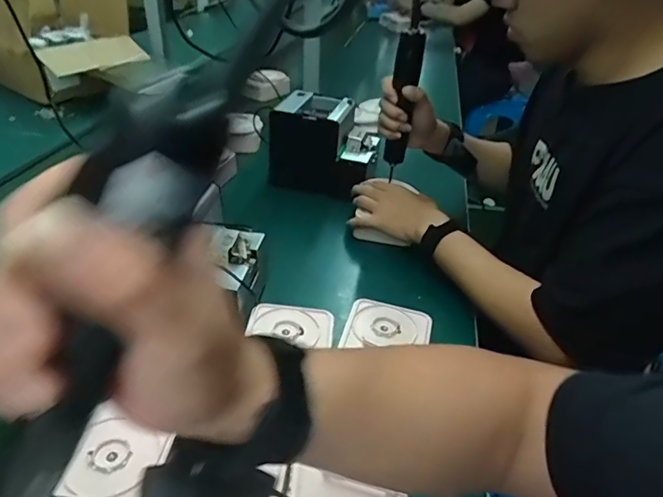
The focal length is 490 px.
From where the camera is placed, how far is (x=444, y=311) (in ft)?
2.191

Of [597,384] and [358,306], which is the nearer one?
[597,384]

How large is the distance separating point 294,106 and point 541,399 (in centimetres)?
75.1

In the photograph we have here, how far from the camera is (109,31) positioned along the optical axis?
1.404 m

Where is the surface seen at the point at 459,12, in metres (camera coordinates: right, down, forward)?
(0.540, -0.994, 2.082)

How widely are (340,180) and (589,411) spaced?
653mm

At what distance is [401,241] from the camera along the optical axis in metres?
0.754

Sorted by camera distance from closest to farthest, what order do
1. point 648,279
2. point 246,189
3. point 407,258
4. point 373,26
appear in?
point 648,279 < point 407,258 < point 246,189 < point 373,26

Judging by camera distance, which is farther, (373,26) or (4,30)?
(373,26)

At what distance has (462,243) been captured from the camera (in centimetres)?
65.1

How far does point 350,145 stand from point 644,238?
525mm

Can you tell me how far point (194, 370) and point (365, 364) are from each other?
0.455 feet

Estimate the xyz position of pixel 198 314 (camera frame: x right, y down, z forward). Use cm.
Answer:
(-4.7, 2.3, 17.2)

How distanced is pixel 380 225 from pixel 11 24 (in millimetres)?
1076

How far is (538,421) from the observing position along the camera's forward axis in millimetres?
289

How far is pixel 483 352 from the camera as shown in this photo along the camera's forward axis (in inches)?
13.31

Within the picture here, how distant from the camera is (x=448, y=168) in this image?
83.4 cm

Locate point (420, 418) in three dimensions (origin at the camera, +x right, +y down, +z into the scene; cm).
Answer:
(5.1, 9.8, 28.4)

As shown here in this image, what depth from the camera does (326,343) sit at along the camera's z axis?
56.1 centimetres

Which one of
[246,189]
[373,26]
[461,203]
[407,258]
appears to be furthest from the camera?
[373,26]

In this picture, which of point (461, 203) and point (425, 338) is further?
point (461, 203)

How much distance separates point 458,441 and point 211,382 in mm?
171

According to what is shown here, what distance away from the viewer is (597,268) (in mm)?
502
